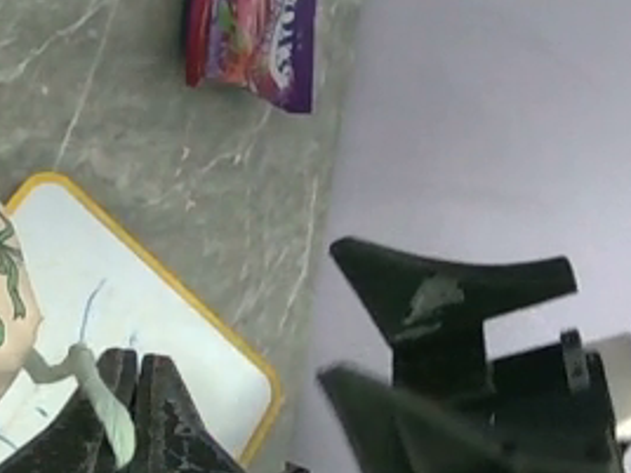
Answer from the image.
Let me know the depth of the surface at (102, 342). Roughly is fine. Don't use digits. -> fifty-one centimetres
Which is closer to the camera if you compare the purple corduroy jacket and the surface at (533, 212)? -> not in frame
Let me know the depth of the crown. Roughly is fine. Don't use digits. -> crown not visible
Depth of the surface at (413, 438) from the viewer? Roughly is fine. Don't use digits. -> forty centimetres
